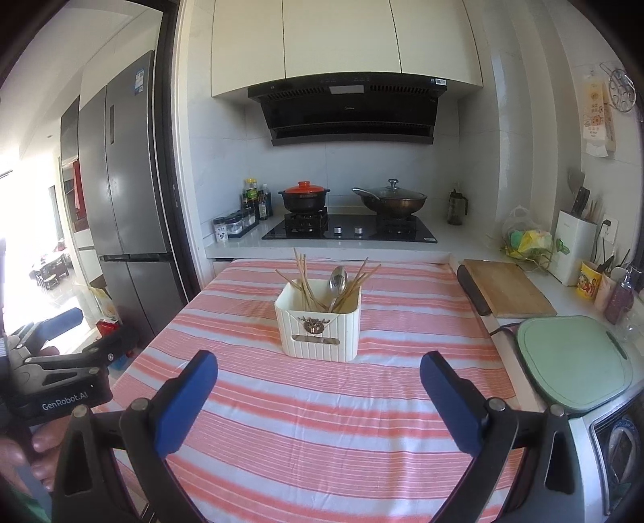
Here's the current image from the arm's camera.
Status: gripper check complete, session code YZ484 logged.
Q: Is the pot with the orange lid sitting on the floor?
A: No, it's on the stove.
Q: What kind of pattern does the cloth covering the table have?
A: The cloth has a pattern of pinkish-red and white stripes.
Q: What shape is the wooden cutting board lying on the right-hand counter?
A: The wooden cutting board is rectangular.
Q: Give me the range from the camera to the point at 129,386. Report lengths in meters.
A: 0.399 metres
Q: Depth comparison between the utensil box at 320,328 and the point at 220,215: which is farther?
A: the point at 220,215
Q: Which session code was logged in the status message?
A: YZ484
